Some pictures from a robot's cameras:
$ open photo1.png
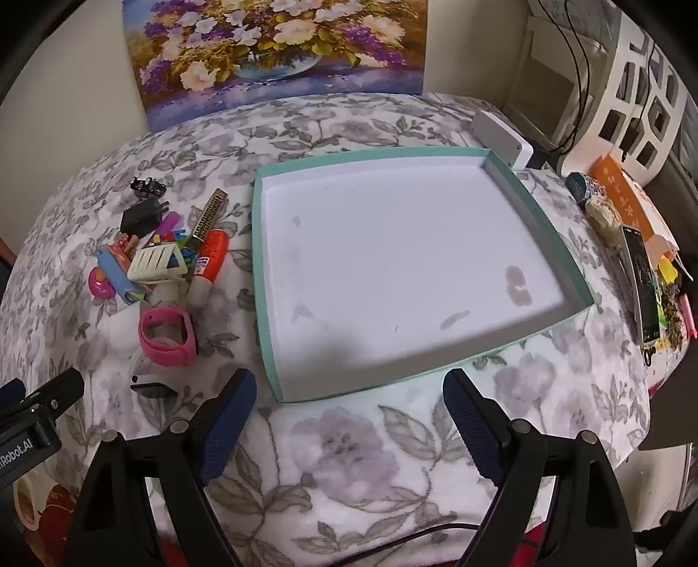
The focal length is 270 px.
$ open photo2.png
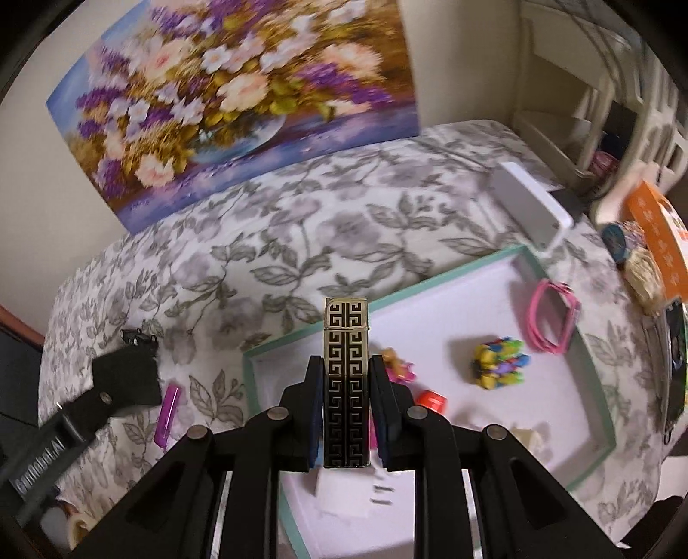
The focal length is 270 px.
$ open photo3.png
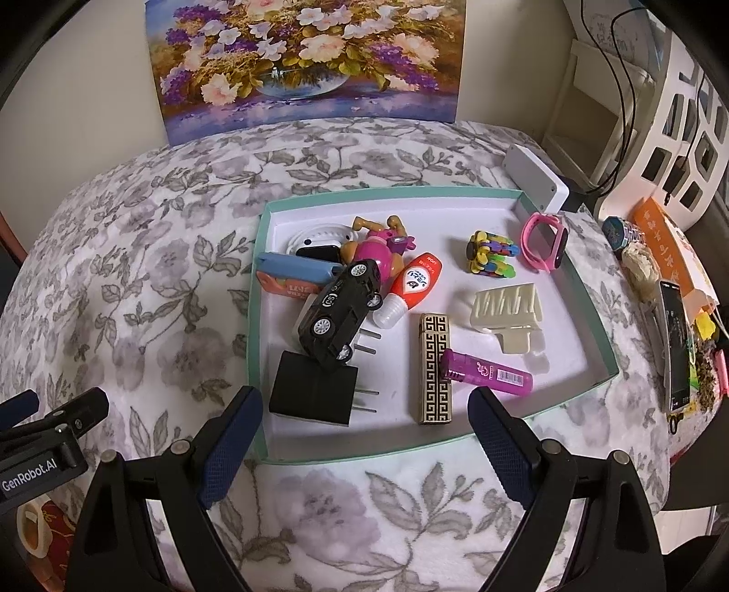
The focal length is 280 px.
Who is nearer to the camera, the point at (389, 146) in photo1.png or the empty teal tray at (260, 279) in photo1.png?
The empty teal tray at (260, 279) in photo1.png
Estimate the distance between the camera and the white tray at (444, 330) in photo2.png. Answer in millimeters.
222 mm
